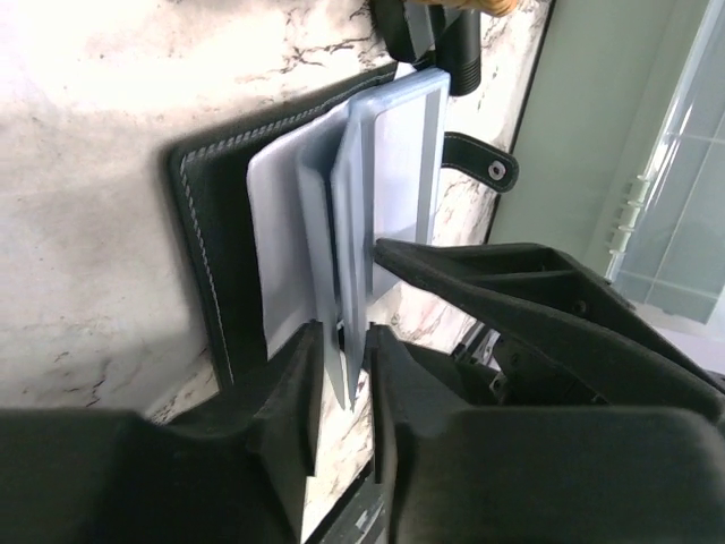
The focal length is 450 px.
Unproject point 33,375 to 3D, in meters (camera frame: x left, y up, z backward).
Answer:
(0.073, -0.022, -0.096)

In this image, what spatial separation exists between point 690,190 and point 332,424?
1.043ft

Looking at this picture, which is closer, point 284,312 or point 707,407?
point 707,407

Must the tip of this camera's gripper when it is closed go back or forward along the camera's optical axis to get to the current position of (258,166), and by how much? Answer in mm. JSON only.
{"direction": "back", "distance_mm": 21}

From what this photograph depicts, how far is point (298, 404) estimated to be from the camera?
0.336 feet

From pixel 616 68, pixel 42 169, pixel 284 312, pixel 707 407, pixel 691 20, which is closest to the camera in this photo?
pixel 42 169

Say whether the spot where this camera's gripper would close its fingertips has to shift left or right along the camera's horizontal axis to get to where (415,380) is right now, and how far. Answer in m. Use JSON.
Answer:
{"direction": "right", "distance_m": 0.017}

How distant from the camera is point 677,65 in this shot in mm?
313

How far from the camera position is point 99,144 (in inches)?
3.64

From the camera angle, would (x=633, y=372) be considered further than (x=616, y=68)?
No

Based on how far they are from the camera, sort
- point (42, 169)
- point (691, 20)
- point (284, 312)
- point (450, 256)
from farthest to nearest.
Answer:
point (691, 20) > point (450, 256) > point (284, 312) > point (42, 169)

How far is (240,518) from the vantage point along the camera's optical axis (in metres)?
0.065

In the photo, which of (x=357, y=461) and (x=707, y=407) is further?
(x=357, y=461)

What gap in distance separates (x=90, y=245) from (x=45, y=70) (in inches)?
1.39

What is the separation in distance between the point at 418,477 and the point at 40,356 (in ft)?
0.296

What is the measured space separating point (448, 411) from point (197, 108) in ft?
0.304

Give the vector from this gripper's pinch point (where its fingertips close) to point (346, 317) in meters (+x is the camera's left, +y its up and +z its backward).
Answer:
(0.001, 0.004, -0.016)

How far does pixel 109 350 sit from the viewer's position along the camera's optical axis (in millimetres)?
111

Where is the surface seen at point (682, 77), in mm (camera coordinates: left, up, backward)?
(-225, 142, -312)

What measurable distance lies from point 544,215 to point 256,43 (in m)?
0.338

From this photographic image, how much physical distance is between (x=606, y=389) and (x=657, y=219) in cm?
27.5

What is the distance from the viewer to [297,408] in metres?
0.101

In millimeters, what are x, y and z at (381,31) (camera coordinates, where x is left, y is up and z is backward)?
(-6, 92, -165)

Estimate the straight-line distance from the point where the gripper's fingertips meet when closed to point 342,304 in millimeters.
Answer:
17

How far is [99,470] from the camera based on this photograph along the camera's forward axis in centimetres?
3.4

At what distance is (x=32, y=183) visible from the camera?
84mm

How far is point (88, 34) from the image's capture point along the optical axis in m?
0.084
